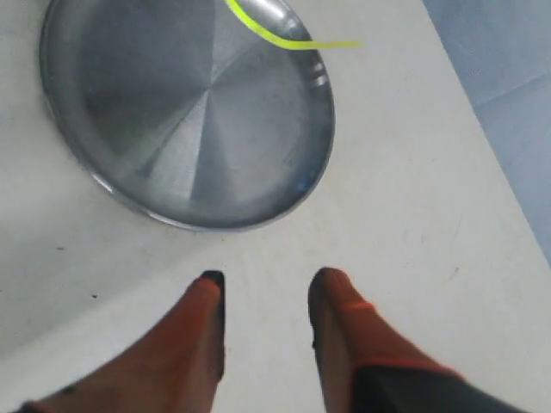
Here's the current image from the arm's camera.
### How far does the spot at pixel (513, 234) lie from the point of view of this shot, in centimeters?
60.1 cm

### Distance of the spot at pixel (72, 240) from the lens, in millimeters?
309 mm

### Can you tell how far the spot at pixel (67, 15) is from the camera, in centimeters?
33.8 cm

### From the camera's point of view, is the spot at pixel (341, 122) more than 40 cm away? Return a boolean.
true

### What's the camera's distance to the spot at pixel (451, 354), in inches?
18.6 in

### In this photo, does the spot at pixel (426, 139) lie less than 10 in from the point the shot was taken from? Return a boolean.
false

